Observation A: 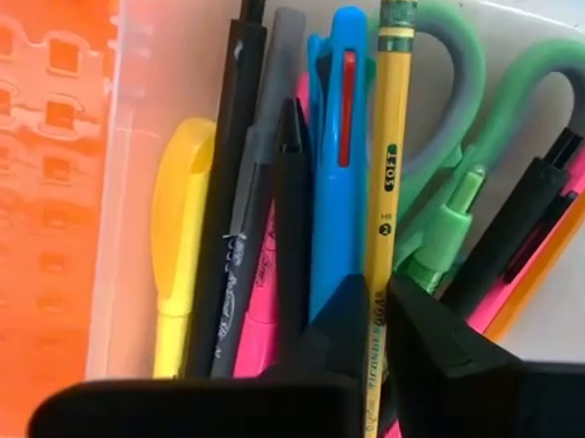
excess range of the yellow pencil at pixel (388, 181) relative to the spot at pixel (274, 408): 2.2 in
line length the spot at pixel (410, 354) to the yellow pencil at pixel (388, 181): 1.5 in
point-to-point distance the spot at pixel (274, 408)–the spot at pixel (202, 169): 3.7 in
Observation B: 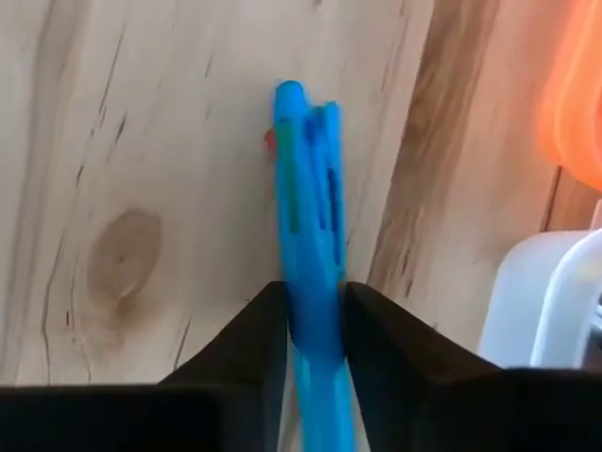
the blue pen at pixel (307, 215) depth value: 3.4 in
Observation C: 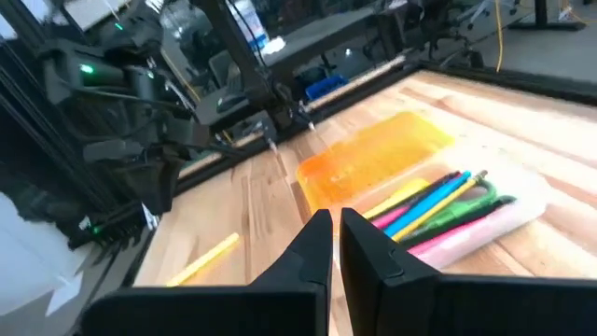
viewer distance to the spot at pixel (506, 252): 10.9 in
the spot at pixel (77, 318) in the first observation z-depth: 5.9 in
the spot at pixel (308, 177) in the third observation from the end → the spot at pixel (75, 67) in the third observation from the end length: 3.1 in
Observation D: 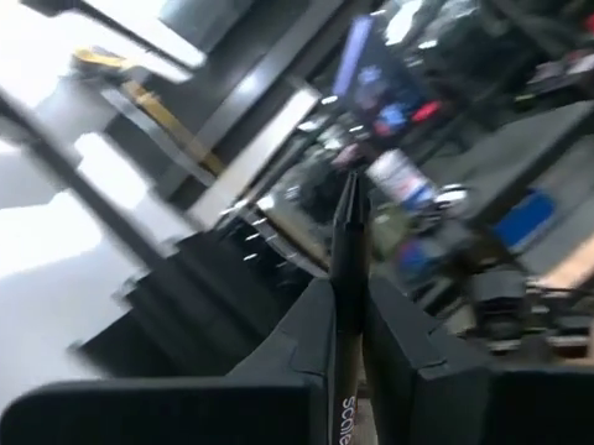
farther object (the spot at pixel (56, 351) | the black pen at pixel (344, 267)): the spot at pixel (56, 351)
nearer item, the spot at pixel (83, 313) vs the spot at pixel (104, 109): the spot at pixel (83, 313)
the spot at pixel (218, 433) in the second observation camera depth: 1.4 in
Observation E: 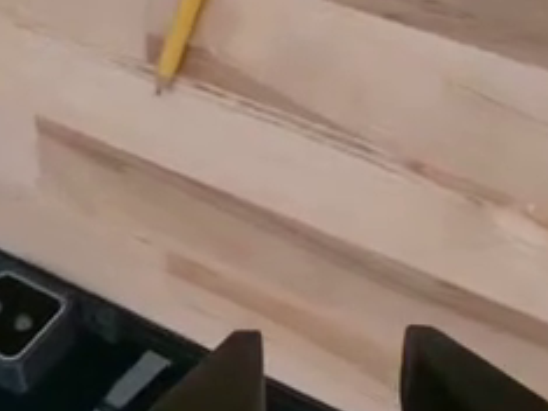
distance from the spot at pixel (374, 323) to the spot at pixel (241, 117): 3.8 in
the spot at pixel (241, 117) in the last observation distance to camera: 10.7 in
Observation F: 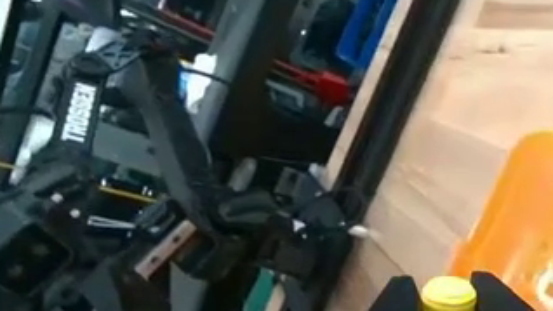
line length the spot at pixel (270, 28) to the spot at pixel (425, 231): 20.7 in
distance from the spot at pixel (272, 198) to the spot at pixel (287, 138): 14.4 in
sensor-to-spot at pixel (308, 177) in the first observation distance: 4.1 in
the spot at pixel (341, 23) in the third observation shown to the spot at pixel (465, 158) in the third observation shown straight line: 34.9 in
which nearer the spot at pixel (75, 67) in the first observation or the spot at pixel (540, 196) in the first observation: the spot at pixel (540, 196) in the first observation
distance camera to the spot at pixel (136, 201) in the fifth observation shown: 12.7 in
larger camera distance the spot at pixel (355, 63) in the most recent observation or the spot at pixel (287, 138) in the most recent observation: the spot at pixel (355, 63) in the most recent observation
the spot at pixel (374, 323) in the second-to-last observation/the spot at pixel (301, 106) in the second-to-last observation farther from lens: the spot at pixel (374, 323) in the second-to-last observation
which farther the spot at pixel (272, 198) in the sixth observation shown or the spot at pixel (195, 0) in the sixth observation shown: the spot at pixel (195, 0) in the sixth observation shown
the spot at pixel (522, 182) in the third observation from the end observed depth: 35.1 in
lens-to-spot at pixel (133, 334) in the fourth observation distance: 114.5 in
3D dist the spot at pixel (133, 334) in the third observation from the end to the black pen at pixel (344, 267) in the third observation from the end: 124.5 in
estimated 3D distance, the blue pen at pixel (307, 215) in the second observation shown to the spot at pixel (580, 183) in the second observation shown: 2.7 in
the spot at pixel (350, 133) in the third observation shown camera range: 25.1 in
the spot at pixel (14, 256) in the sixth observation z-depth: 15.7 in
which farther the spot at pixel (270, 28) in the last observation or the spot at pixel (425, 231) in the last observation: the spot at pixel (270, 28) in the last observation
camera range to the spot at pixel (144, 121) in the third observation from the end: 151.6 in
